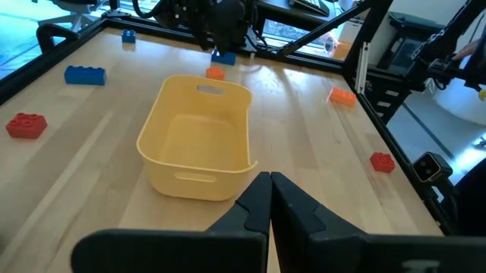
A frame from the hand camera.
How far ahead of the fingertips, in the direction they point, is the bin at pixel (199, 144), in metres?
0.292 metres
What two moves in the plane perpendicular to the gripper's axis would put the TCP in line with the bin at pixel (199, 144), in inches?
3.5 inches to the left; 3.8 inches down
